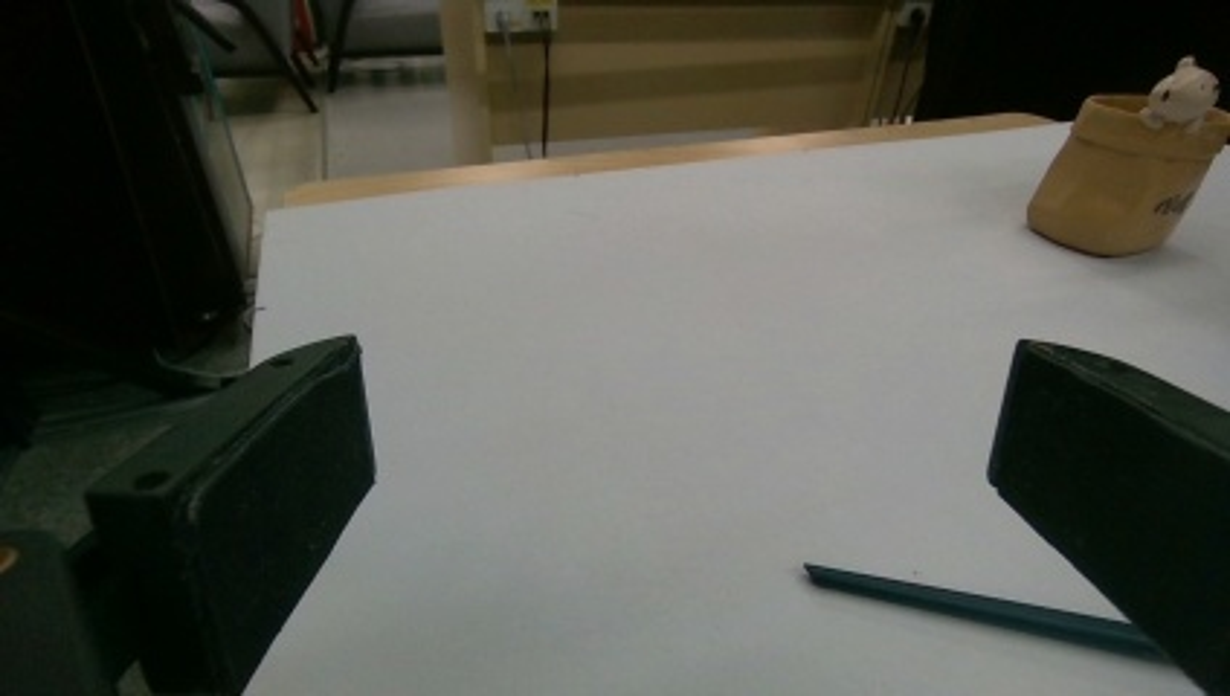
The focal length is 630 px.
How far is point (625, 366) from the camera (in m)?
0.263
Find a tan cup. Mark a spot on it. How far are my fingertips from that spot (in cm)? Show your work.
Where the fingertips would meet: at (670, 359), depth ≈ 11.2 cm
Tan cup: at (1129, 166), depth ≈ 34.4 cm
Ahead = object depth - fingertip depth = 34.4 - 11.2 = 23.2 cm
Right of the fingertips ≈ 27.4 cm
Down from the fingertips ≈ -10.2 cm
Straight-line distance = √(ahead² + right² + down²) = √(23.2² + 27.4² + (-10.2)²) = 37.3 cm
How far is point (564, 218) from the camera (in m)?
0.386
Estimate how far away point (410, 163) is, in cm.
241.5
